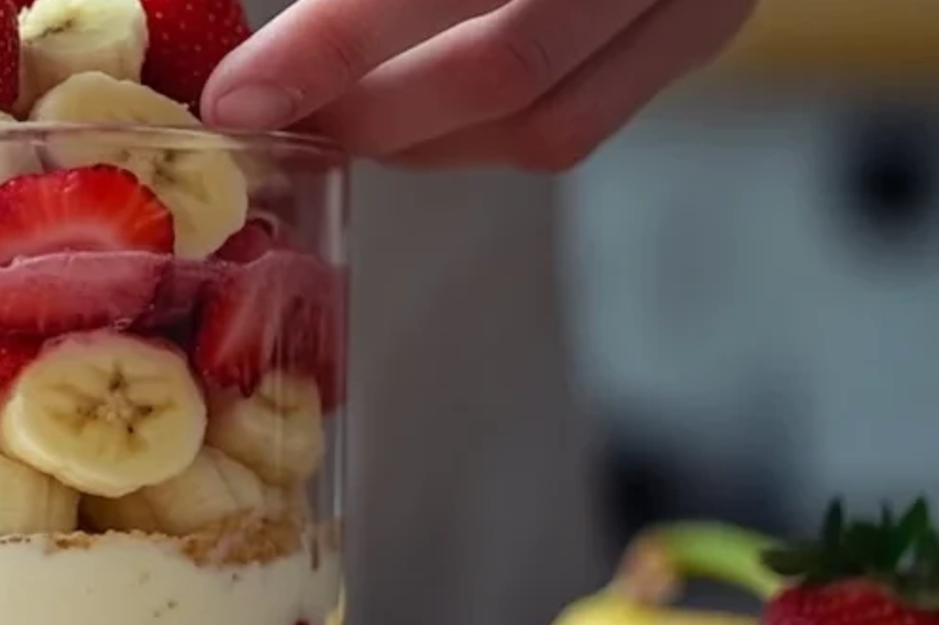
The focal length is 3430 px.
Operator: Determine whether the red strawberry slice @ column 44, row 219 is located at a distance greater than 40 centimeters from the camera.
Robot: Yes
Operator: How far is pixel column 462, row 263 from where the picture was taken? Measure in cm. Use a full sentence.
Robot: From where the picture was taken, pixel column 462, row 263 is about 92.9 centimeters away.
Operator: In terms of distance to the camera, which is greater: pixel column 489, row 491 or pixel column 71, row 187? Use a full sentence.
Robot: When pixel column 489, row 491 and pixel column 71, row 187 are compared by camera distance, the farther is pixel column 489, row 491.
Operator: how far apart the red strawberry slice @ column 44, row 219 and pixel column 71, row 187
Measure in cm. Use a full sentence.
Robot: The distance of the red strawberry slice @ column 44, row 219 from pixel column 71, row 187 is about 0.7 centimeters.
